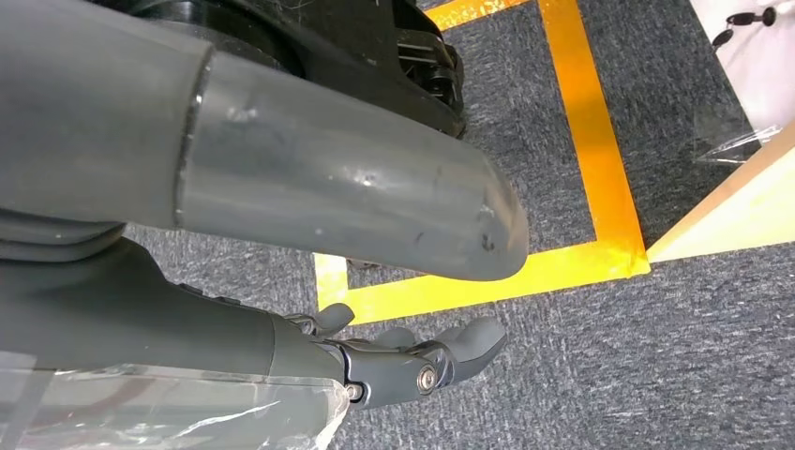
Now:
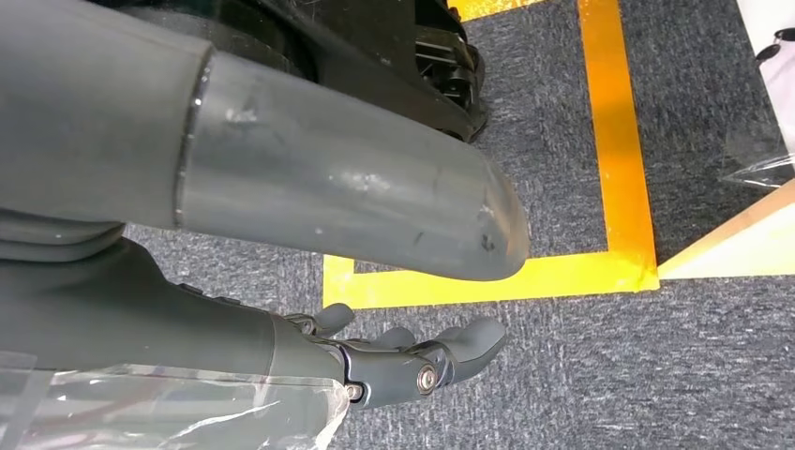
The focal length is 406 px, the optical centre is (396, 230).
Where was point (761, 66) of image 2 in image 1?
[718, 51]
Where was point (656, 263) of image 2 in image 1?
[644, 248]
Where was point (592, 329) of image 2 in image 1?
[590, 319]
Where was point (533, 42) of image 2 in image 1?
[502, 48]
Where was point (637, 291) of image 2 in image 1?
[629, 276]
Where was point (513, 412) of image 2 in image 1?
[522, 412]
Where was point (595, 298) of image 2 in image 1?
[590, 288]
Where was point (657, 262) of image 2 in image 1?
[645, 247]
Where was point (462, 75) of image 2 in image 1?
[444, 74]
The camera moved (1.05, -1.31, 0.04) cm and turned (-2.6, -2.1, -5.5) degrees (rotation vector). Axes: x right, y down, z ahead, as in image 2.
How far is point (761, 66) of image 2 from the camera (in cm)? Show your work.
Match in image 1: (718, 51)
Lens distortion: small
Corrected for the turn = (718, 51) rotated by (2.6, 2.1, 5.5) degrees = (768, 57)
Disparity in y = 57 - 66 = -9 px, too small to triangulate
Depth by eye ~ 63.3 cm
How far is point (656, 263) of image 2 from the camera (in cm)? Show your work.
Match in image 1: (644, 248)
Lens distortion: small
Corrected for the turn = (644, 248) rotated by (2.6, 2.1, 5.5) degrees = (662, 255)
Disparity in y = 255 - 263 = -8 px, too small to triangulate
Depth by eye ~ 62.1 cm
